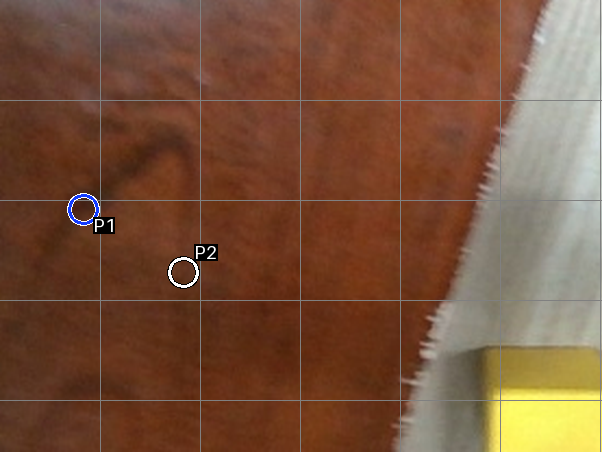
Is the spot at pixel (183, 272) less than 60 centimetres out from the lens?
yes
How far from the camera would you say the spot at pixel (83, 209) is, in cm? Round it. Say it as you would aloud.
twenty-eight centimetres
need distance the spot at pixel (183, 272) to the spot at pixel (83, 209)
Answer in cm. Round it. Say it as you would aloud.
four centimetres
